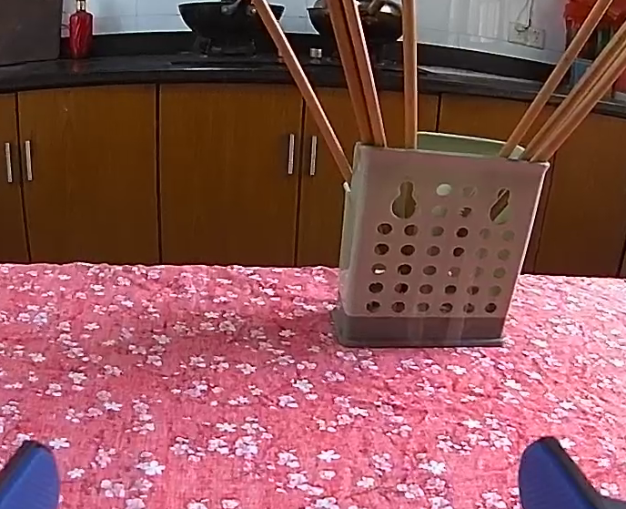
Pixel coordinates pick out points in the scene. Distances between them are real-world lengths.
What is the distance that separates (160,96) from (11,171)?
1.500 ft

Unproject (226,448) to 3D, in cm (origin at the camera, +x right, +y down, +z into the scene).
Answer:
(-4.6, 10.3, 28.3)

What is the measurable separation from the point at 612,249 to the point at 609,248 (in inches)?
0.83

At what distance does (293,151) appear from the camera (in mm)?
1480

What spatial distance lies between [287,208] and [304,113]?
267 mm

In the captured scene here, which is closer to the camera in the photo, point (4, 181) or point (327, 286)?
point (327, 286)

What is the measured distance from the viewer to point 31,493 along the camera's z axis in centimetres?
8.8

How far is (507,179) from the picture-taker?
14.07 inches

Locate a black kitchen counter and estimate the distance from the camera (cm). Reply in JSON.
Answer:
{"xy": [21, 76], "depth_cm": 127.0}

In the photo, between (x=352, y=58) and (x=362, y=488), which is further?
(x=352, y=58)

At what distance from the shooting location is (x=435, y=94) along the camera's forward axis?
4.898 ft

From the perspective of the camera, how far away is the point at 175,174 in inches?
56.80

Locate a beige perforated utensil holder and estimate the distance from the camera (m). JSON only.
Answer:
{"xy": [430, 254], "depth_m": 0.376}

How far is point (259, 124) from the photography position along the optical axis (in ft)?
4.711

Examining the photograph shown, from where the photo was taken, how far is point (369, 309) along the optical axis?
1.281ft

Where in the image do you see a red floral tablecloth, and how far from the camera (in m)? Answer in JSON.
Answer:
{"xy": [203, 427], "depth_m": 0.298}

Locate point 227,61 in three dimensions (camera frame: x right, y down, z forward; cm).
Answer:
(-22.8, -53.1, 145.8)

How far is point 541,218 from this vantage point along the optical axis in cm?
169.7

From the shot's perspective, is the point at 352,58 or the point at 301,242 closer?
the point at 352,58

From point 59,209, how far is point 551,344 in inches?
52.77
